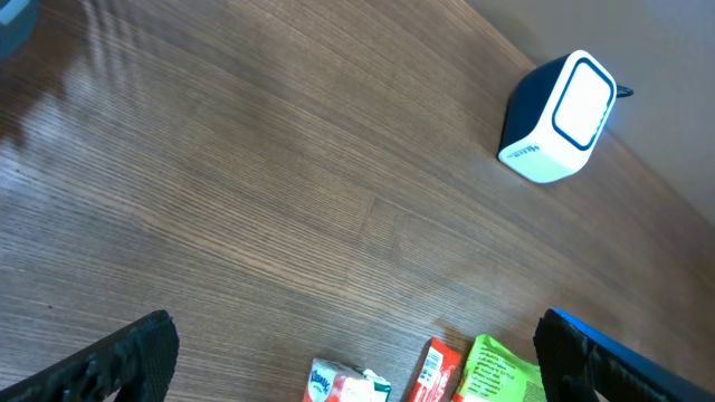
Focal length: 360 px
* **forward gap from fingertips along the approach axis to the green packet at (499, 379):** 163 mm
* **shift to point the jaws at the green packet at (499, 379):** right 135 mm and down 229 mm
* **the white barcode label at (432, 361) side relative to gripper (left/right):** right
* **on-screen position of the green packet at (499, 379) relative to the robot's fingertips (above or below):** below
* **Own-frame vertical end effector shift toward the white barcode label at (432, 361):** down
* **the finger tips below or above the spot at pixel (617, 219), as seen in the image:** below
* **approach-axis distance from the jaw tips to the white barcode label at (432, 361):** 164 mm
